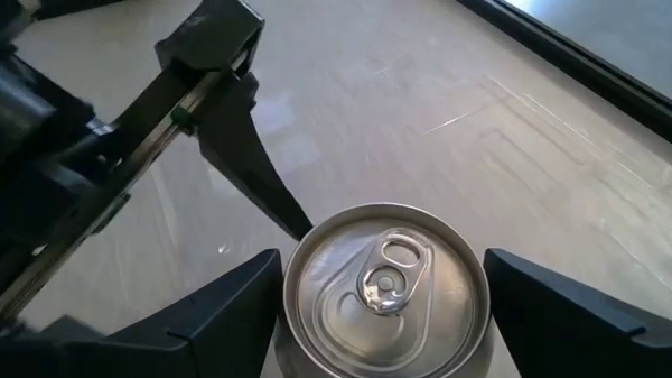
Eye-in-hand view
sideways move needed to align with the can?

About 0.1 inches left, I think.

